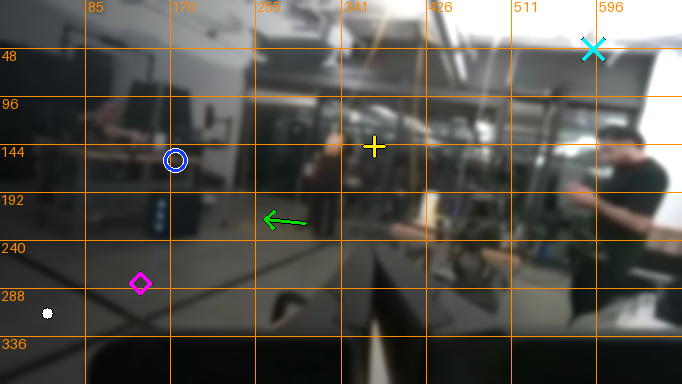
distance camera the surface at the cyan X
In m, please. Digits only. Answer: 4.35
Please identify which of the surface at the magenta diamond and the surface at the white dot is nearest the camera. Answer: surface at the white dot
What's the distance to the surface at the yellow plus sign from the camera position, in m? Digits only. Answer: 5.28
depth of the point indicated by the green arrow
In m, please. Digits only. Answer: 4.97
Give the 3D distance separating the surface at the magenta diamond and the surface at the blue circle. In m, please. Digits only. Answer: 1.61
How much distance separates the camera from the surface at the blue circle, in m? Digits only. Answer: 3.74
